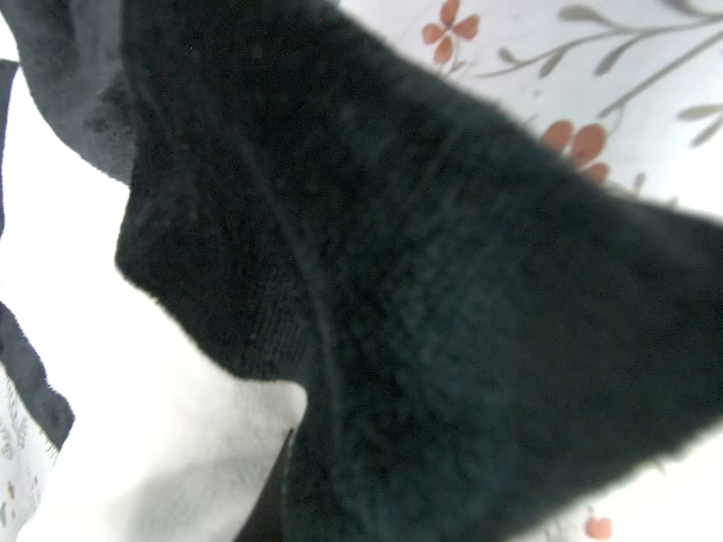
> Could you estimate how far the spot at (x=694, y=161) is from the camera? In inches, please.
3 inches
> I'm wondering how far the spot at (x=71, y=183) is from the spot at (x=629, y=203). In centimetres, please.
21 centimetres
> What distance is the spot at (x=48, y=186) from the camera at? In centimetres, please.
13 centimetres
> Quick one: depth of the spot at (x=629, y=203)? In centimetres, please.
8 centimetres
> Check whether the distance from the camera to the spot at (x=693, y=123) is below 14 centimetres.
yes
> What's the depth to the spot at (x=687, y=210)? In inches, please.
3 inches
